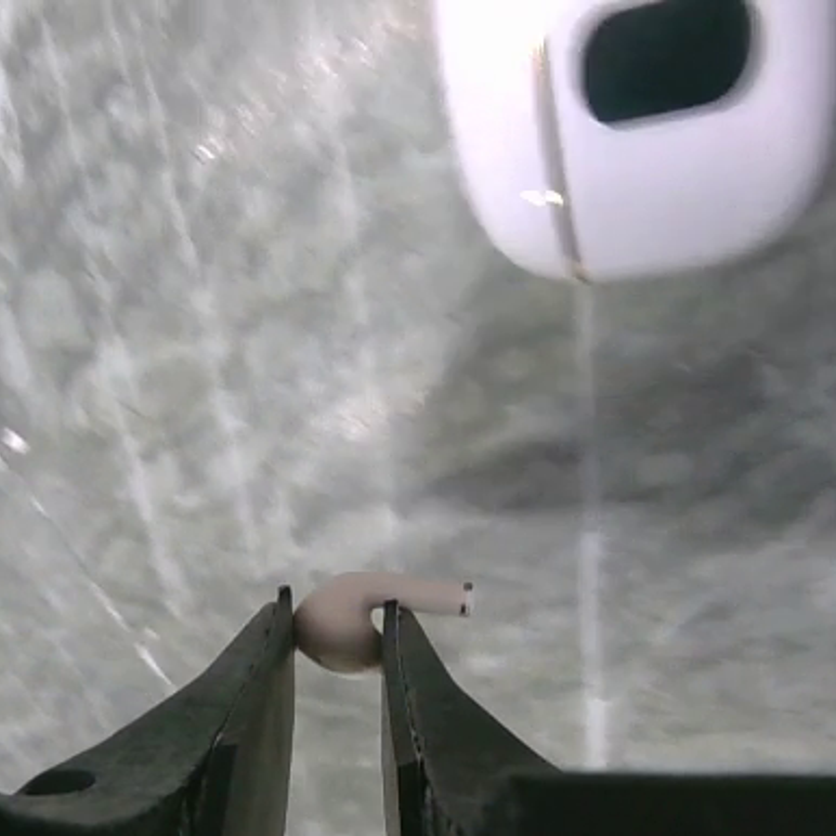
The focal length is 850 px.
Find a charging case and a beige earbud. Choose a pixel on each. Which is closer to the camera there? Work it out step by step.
Charging case: pixel (642, 139), depth ≈ 9.7 cm
Beige earbud: pixel (334, 627), depth ≈ 15.1 cm
Compare the depths: 9.7 < 15.1
Closer: charging case
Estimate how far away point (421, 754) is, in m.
0.081
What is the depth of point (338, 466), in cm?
17.3
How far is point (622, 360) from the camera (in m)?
0.137
